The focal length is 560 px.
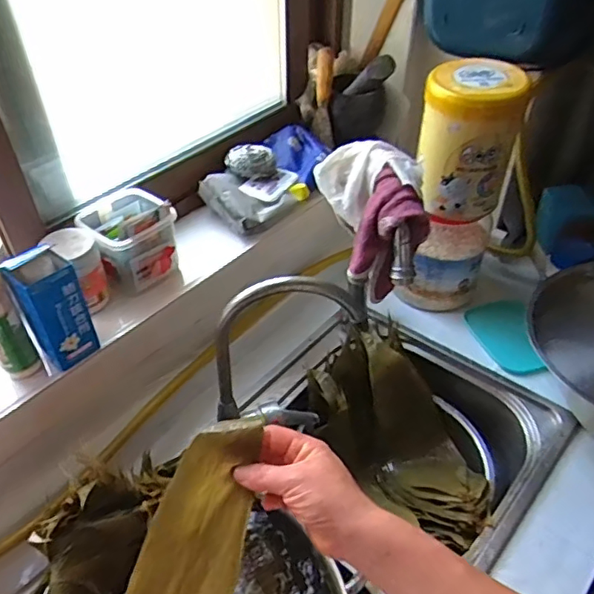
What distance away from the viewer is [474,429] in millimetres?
843

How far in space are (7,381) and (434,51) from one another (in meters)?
0.77

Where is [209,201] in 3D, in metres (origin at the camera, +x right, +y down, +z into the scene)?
(-0.130, -0.139, 0.834)

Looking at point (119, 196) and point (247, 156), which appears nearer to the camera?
point (119, 196)

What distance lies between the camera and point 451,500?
2.351ft

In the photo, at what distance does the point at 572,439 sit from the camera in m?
0.76

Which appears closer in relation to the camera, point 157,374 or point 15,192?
point 15,192

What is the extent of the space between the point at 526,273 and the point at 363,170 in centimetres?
52.3

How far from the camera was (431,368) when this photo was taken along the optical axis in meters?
0.89

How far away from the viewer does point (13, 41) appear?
0.61 m

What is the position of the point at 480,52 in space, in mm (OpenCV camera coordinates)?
(248, -331, 797)

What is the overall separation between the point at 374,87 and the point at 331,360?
0.44 m

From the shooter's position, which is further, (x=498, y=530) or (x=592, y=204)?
(x=592, y=204)

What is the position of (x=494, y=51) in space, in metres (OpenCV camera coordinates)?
(0.261, -0.324, 0.780)

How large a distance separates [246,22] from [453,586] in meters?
0.86

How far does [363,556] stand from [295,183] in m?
0.60

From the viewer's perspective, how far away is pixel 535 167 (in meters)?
1.02

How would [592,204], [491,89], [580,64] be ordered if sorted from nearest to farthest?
[491,89], [580,64], [592,204]

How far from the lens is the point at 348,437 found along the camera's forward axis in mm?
842

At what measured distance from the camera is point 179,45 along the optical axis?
0.99m

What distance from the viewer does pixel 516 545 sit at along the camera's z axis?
0.66 metres

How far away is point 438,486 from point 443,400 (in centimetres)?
15.4

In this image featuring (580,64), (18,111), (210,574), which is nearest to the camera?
(210,574)
